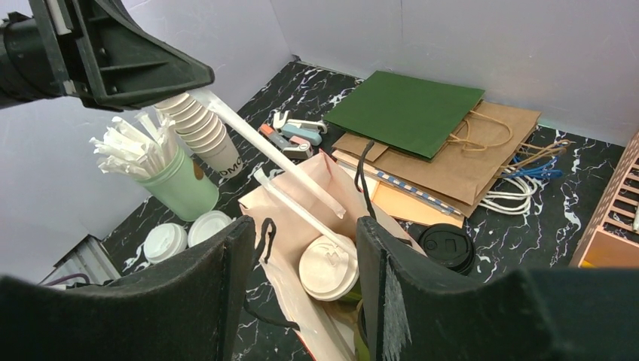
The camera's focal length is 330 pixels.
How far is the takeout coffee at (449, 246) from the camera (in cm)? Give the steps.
Actual span ~ 8.6 cm
Edge pixels: (419, 234), (474, 256)
Span in pixels = sqrt((474 - 419)**2 + (256 - 234)**2) = 59 px
Distance = focal length * actual span / span in pixels = 330 * 8.6 / 59 = 48.1 cm
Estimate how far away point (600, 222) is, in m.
0.407
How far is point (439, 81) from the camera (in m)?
0.714
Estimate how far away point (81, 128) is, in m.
0.671
